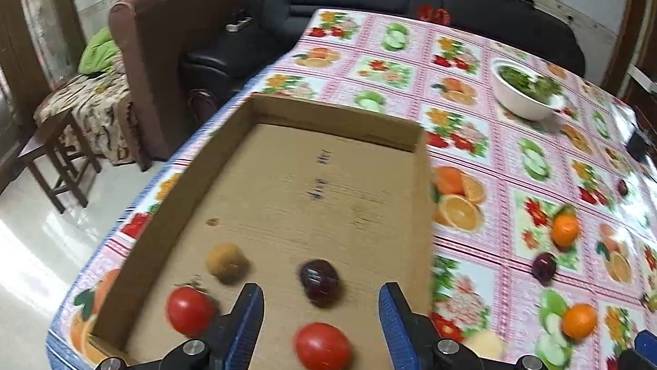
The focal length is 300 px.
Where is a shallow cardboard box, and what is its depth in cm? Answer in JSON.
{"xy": [421, 206], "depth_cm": 24.1}
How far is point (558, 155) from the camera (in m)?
0.331
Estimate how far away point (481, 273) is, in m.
0.226
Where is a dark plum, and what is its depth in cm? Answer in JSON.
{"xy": [317, 277], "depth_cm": 19.3}
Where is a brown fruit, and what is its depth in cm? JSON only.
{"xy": [224, 261], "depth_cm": 20.2}
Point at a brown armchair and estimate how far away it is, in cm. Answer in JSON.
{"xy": [167, 38], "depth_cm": 101.4}
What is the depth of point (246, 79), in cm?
120.8
